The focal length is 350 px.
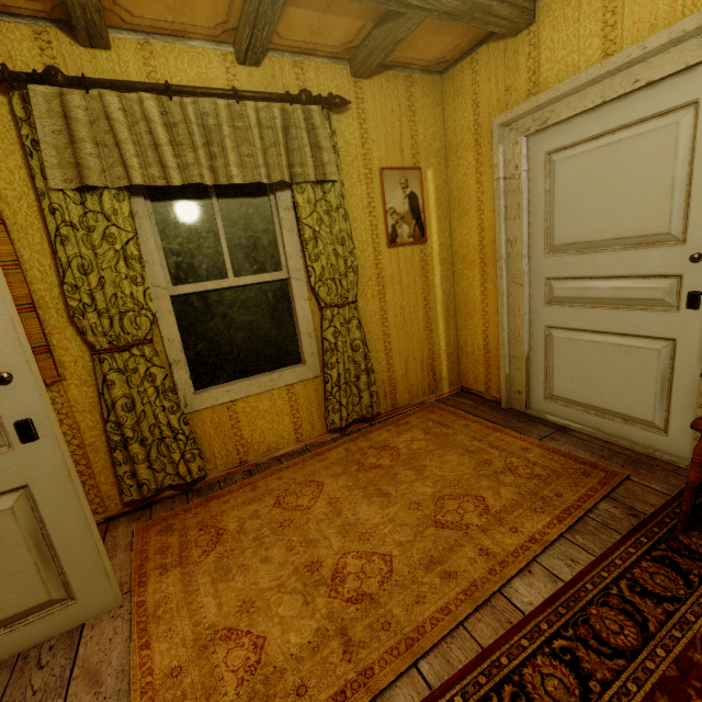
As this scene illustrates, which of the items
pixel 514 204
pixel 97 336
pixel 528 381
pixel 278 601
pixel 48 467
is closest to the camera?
pixel 48 467

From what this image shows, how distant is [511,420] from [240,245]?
2588mm

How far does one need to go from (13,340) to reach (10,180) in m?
1.17

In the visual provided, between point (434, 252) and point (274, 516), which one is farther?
point (434, 252)

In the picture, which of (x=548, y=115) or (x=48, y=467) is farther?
(x=548, y=115)

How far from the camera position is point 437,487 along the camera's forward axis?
87.9 inches

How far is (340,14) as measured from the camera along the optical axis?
7.04 ft

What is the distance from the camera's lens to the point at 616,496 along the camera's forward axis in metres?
1.98

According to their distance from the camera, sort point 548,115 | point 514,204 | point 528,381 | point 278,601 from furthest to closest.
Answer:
1. point 528,381
2. point 514,204
3. point 548,115
4. point 278,601

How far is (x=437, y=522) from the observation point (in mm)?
1946

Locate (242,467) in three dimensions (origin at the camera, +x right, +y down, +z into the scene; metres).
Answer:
(-0.85, 0.92, 2.75)

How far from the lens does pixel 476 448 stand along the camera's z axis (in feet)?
8.55

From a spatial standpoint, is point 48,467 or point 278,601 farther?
point 278,601

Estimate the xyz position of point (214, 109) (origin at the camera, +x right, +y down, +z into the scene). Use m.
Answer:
(-0.83, -1.47, 2.13)

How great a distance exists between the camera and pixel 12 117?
186 cm

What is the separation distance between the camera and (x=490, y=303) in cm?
311

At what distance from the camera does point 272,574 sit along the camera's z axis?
176 centimetres

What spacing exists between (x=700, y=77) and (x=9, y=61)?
11.5ft

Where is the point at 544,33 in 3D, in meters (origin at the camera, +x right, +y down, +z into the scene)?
(1.24, -2.03, 2.24)

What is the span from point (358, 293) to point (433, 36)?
6.19ft

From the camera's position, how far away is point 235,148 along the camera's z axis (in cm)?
223

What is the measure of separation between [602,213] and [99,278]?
311 cm

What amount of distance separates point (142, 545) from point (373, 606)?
145 centimetres
